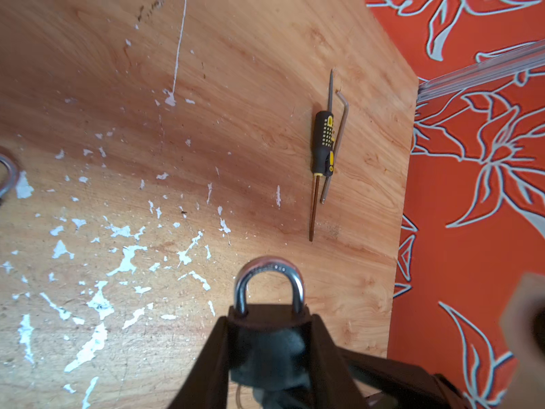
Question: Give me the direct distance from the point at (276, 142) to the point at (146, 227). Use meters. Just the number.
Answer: 0.194

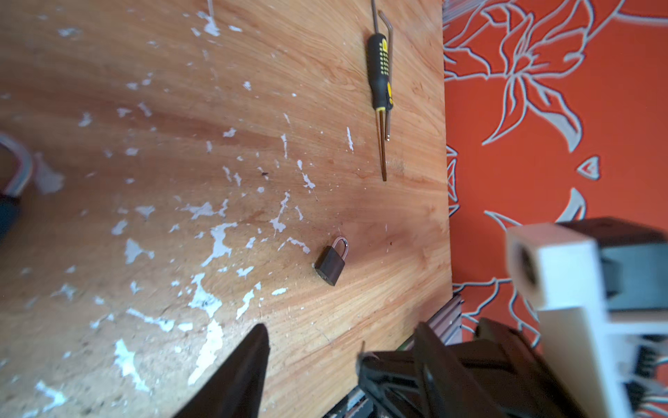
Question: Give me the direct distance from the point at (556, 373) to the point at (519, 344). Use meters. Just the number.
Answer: 0.024

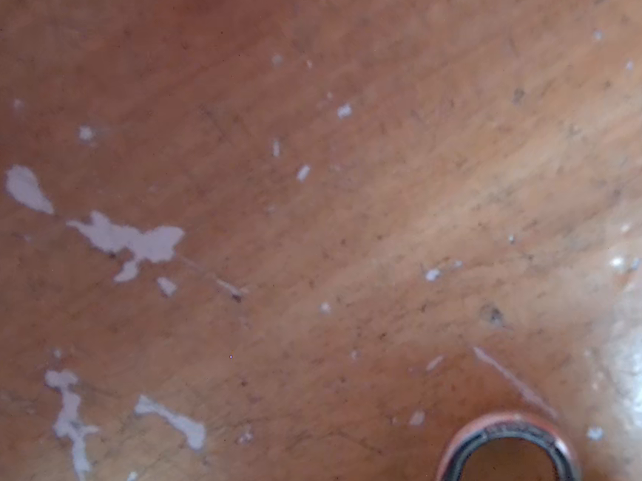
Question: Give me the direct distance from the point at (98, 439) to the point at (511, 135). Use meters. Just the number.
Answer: 0.098

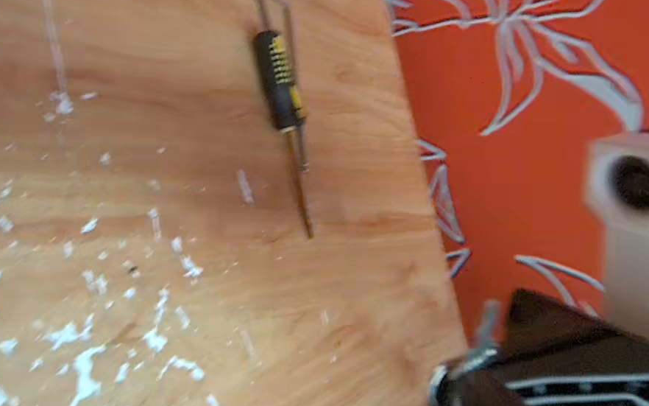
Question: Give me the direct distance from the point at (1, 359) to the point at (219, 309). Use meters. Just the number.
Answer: 0.164

